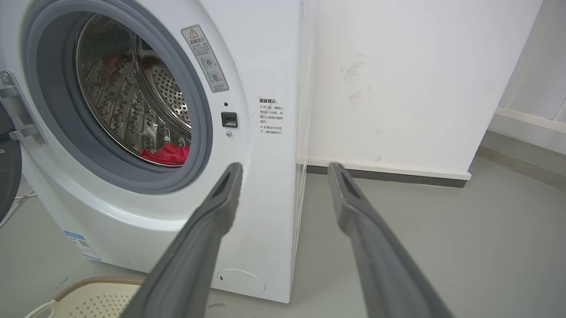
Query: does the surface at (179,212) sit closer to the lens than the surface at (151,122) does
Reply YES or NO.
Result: YES
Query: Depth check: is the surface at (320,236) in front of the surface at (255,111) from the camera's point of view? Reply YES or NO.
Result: NO
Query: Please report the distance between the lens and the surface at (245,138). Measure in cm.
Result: Around 31.9 cm
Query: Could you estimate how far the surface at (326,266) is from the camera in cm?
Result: Around 62.8 cm
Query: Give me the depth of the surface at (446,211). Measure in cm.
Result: Around 80.9 cm
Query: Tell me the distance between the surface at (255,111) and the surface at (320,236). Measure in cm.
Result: Around 57.5 cm
